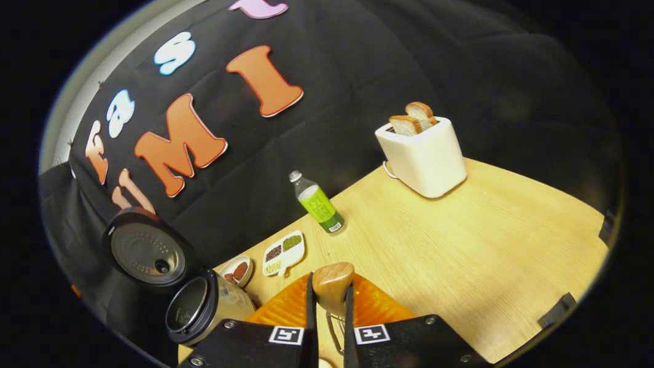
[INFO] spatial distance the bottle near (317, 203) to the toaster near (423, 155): 10.9 inches
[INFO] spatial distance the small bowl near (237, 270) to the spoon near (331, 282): 25.9 inches
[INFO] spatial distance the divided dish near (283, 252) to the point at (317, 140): 17.6 inches
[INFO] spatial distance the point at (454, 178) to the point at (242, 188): 27.2 inches
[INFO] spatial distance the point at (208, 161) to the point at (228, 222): 11.9 inches
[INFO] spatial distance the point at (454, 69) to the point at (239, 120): 32.0 inches
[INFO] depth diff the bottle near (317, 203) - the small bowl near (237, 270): -4.6 inches
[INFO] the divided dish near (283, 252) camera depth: 22.5 inches
